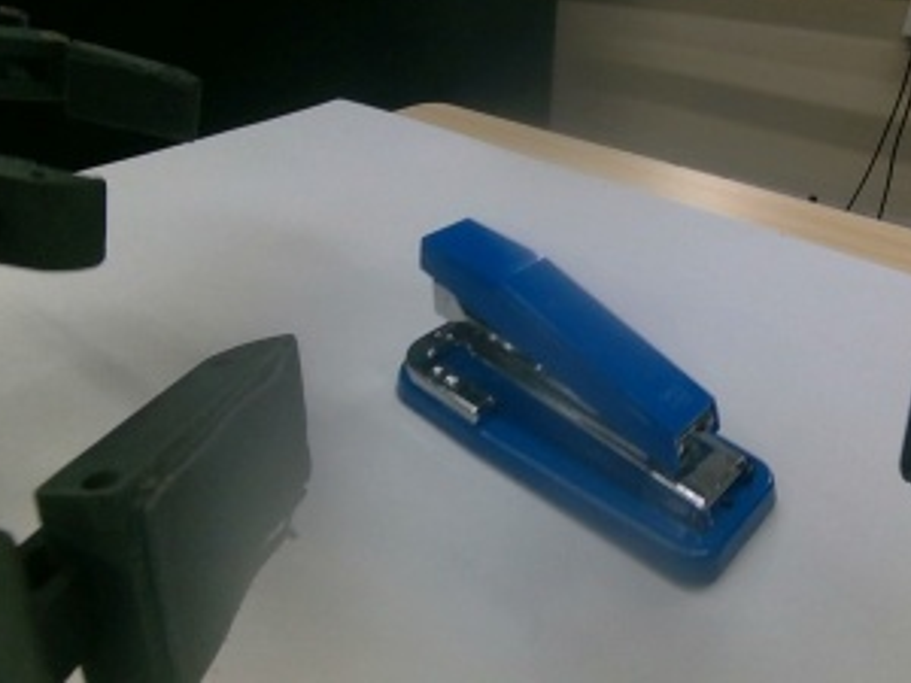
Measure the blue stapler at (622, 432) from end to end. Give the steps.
Actual size ~ 13.0 cm
Opposite edges: (434, 302), (753, 523)
Apparent size = sqrt((753 - 434)**2 + (523 - 302)**2) = 388 px
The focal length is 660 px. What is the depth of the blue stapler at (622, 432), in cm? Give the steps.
Distance from the camera = focal length * actual size / apparent size = 660 * 13.0 / 388 = 22.1 cm
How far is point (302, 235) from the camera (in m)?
0.355
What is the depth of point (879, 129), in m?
1.261
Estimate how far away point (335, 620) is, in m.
0.172
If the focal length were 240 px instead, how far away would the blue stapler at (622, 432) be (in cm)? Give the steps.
Distance from the camera = focal length * actual size / apparent size = 240 * 13.0 / 388 = 8.0 cm
